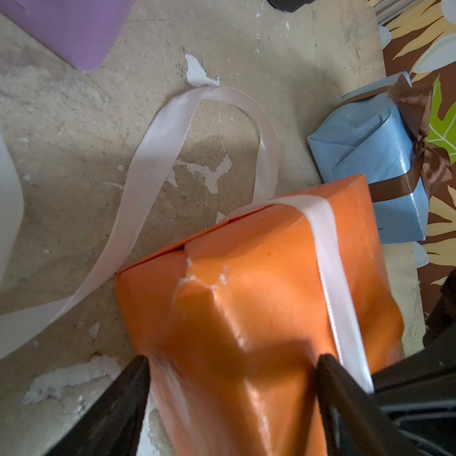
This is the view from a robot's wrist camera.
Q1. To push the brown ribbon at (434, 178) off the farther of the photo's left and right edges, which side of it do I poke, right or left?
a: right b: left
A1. a: right

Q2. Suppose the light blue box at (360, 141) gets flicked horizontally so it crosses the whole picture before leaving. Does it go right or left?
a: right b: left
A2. b: left

